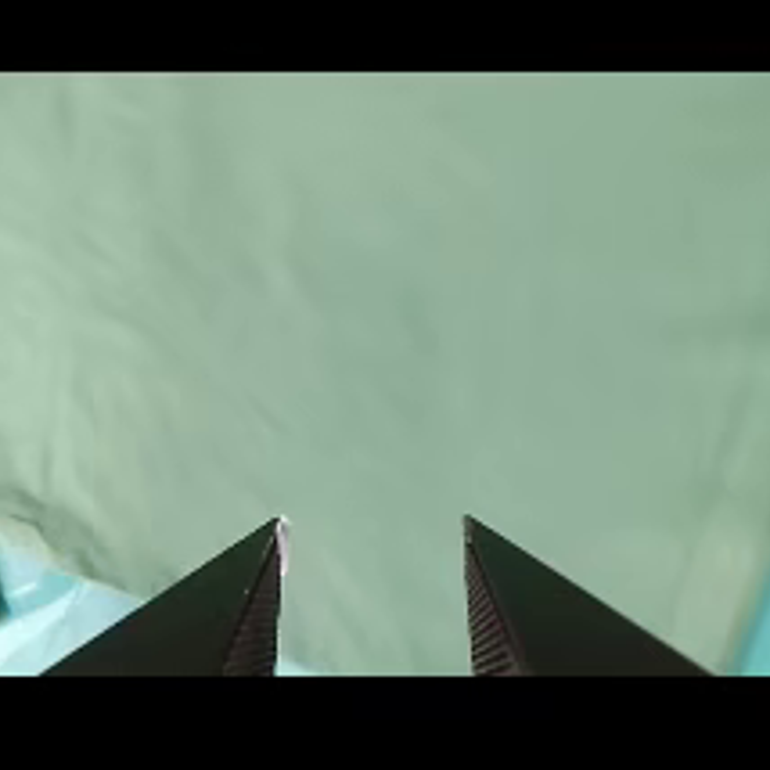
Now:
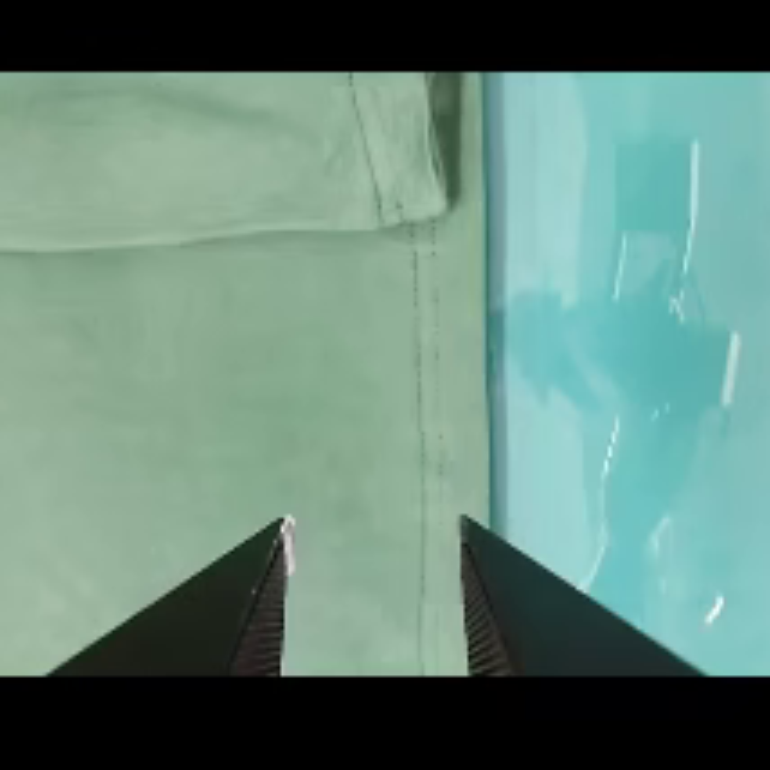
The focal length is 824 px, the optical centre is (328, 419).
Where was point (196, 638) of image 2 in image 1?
on the gripper
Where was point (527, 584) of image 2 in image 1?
on the gripper
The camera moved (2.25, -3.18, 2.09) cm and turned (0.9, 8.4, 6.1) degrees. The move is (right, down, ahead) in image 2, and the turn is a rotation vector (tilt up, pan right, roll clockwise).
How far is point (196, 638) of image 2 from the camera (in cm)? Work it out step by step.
Same point in image 1: it moves with the camera, so can't triangulate
Depth ≈ 11.4 cm
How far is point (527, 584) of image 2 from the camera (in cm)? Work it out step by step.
Same point in image 1: it moves with the camera, so can't triangulate
Depth ≈ 12.9 cm
